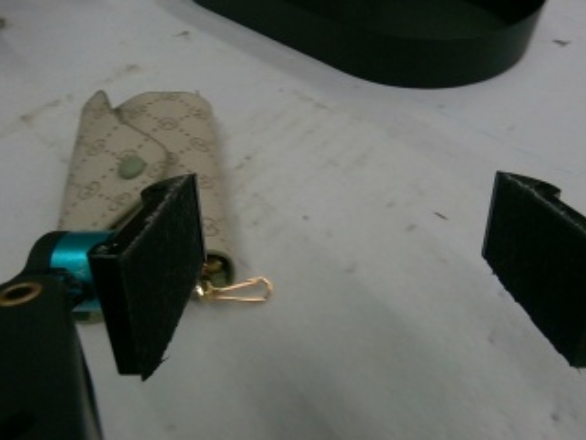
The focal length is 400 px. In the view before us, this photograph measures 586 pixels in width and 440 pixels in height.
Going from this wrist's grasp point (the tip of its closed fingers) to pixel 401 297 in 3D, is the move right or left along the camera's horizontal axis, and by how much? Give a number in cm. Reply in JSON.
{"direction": "right", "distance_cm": 2.6}

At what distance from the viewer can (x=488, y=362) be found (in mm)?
127

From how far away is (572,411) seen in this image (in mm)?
116

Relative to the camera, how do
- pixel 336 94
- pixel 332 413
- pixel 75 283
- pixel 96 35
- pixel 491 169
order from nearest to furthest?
pixel 75 283, pixel 332 413, pixel 491 169, pixel 336 94, pixel 96 35

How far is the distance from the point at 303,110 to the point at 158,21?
16.6 centimetres

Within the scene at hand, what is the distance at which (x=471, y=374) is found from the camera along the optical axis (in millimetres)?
125

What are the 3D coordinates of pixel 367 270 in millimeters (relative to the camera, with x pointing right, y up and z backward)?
(29, -19, -153)

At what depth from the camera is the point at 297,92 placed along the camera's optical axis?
0.23m

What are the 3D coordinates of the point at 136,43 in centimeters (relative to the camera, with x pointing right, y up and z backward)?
(-11.0, 12.5, -28.6)

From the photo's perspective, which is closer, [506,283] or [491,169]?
[506,283]

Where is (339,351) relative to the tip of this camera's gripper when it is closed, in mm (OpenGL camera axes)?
(1, -38, -22)

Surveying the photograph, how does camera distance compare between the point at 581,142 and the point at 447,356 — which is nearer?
the point at 447,356

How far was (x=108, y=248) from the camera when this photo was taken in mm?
72

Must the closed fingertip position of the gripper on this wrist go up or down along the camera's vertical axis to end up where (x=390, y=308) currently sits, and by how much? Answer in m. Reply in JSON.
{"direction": "down", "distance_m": 0.026}

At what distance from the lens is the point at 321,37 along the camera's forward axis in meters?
0.24

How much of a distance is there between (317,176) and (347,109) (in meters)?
0.06

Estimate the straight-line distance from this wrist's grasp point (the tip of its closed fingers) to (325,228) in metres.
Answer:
0.06

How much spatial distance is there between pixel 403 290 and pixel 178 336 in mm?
83

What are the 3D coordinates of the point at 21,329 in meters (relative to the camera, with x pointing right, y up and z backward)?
(-0.039, -0.016, -0.059)

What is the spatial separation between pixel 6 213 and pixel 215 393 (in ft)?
0.44

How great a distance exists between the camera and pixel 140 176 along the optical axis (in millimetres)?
149

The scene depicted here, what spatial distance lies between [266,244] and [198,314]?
38 mm

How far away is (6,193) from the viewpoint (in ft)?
0.64

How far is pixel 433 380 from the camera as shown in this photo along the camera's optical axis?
0.12m

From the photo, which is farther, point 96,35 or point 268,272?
point 96,35

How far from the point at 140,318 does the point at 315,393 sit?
0.07 meters

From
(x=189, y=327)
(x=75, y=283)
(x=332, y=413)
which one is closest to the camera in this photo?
(x=75, y=283)
